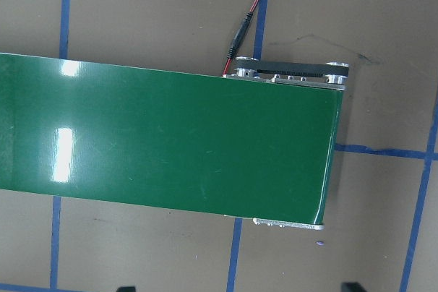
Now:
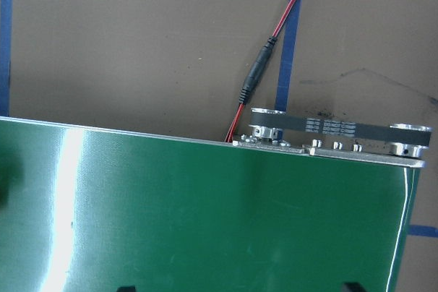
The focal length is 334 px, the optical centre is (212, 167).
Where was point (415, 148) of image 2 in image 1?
[339, 77]
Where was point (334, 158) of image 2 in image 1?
[287, 84]
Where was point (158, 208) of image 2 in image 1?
[175, 119]
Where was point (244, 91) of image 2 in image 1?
[231, 49]
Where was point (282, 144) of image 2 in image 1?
[255, 76]
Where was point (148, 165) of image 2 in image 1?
[169, 90]
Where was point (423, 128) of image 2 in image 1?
[343, 64]
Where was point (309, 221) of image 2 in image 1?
[273, 126]
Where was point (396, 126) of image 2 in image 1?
[327, 63]
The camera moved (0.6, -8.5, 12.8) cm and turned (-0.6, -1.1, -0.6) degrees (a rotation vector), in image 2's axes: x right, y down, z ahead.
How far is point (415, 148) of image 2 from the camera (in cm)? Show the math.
Same point in image 1: (339, 77)
Lens distortion: small
With the camera's turn undone = (339, 77) rotated by (0.6, 1.1, 0.6) degrees = (348, 74)
Shift in y = 74 − 148 = -74 px
Pixels from centre = 74 − 167 = -93 px
Depth = (focal length × move down − pixels from centre × move ahead) ÷ shift = (334 × (-8.5) − (-93) × 12.8) ÷ (-74) = (-2839 − (-1190.4)) ÷ (-74) = -1648.6 ÷ (-74) = 22.3 cm
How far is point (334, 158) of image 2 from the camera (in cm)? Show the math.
Same point in image 1: (287, 84)
Lens distortion: small
With the camera's turn undone = (287, 84) rotated by (0.6, 1.1, 0.6) degrees = (295, 81)
Shift in y = 81 − 158 = -77 px
Pixels from centre = 81 − 167 = -86 px
Depth = (focal length × move down − pixels from centre × move ahead) ÷ shift = (334 × (-8.5) − (-86) × 12.8) ÷ (-77) = (-2839 − (-1100.8)) ÷ (-77) = -1738.2 ÷ (-77) = 22.6 cm
